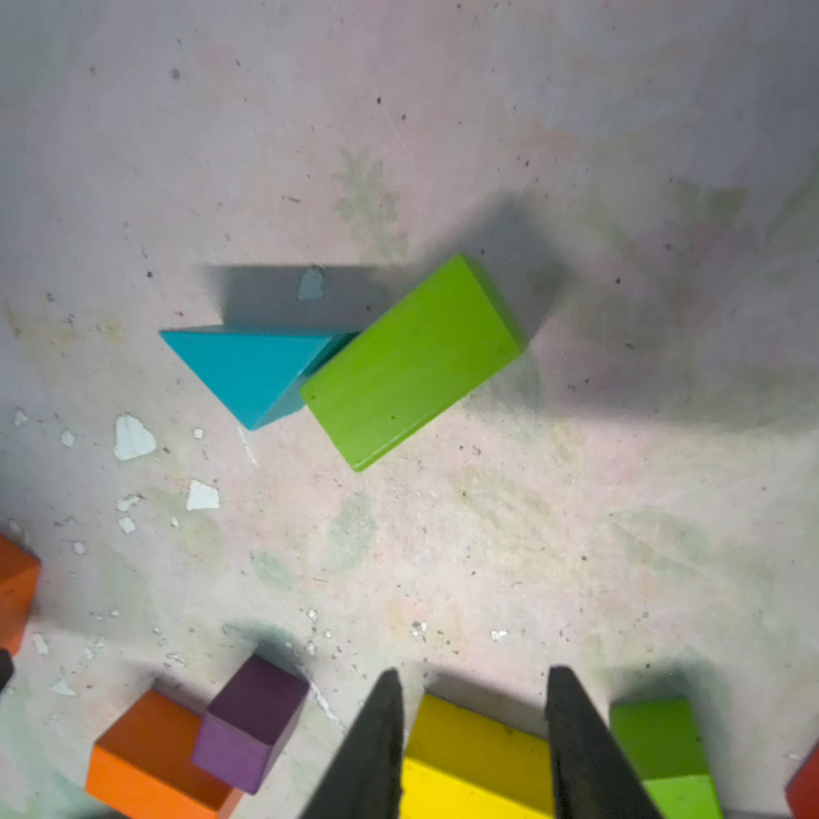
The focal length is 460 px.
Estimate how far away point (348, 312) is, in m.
0.157
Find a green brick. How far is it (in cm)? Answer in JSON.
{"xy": [448, 336], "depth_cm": 12.3}
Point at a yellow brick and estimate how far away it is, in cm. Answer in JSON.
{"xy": [475, 766], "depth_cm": 16.7}
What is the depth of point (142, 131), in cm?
15.6
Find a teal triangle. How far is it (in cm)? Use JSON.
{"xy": [252, 368], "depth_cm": 13.6}
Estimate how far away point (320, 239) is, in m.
0.153
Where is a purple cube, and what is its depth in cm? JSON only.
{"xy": [248, 726], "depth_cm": 17.5}
